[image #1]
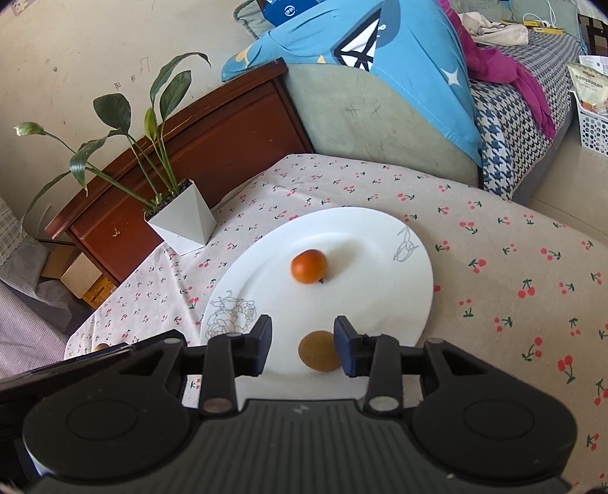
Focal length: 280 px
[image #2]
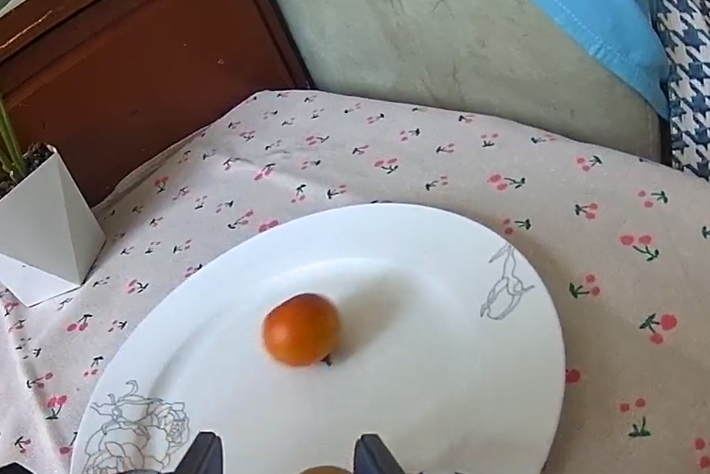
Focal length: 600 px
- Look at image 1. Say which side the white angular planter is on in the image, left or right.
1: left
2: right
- 1
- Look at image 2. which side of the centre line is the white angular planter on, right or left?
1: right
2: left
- 2
